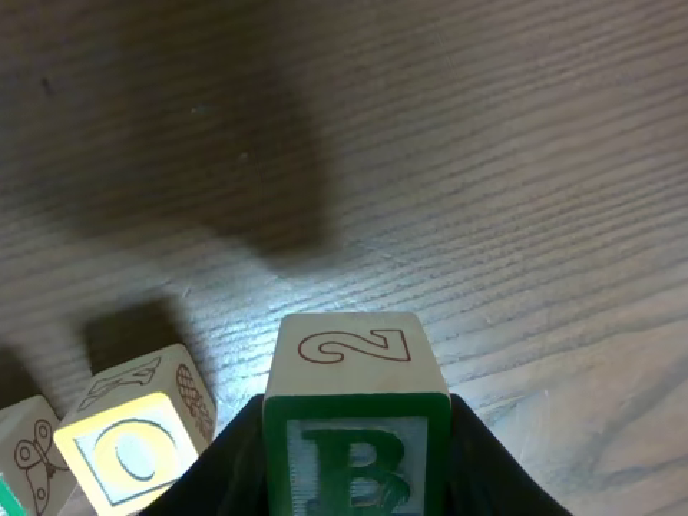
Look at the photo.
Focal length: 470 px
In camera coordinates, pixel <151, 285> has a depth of 5.5 inches.
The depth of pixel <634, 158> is 6.2 inches.
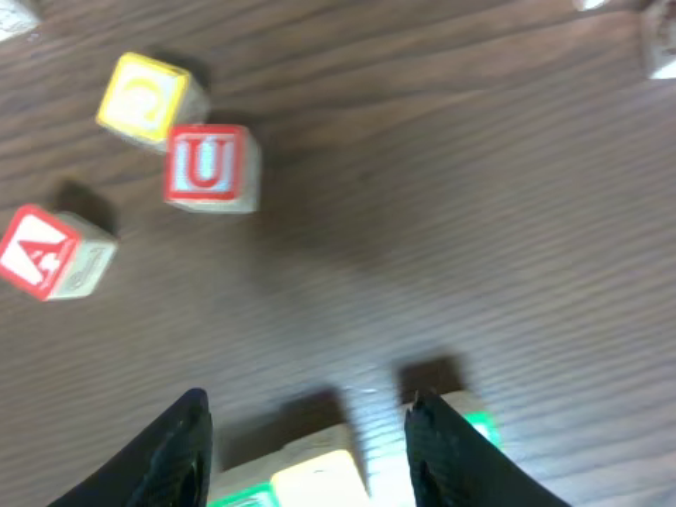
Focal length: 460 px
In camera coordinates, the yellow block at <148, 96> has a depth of 6.9 inches.
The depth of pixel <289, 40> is 8.2 inches.
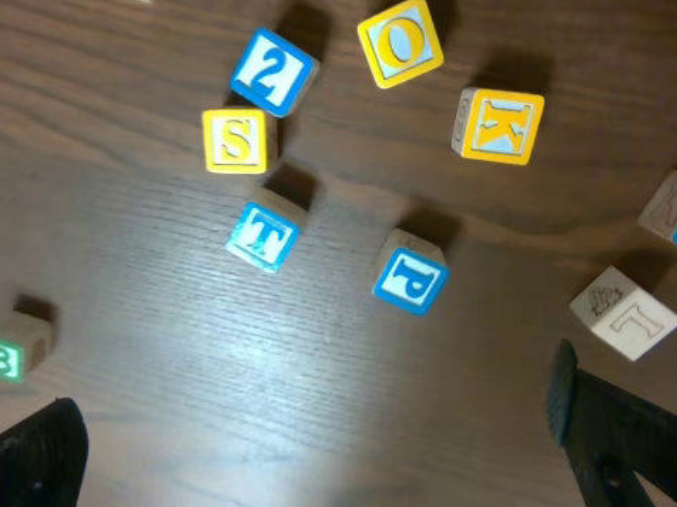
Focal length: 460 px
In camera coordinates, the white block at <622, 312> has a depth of 9.5 inches.
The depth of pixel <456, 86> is 9.3 inches.
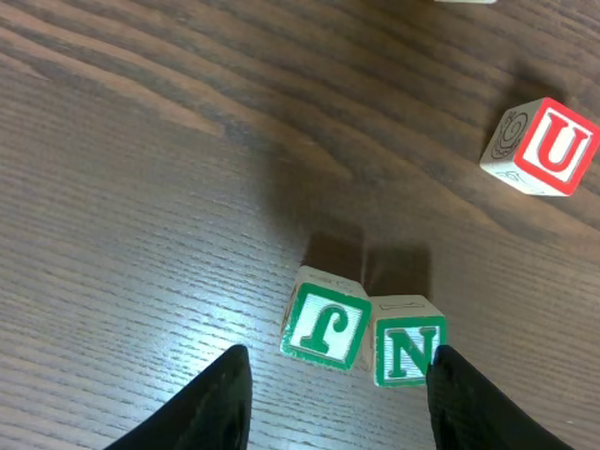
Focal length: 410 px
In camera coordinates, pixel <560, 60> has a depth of 7.0 inches.
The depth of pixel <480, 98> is 7.1 inches.
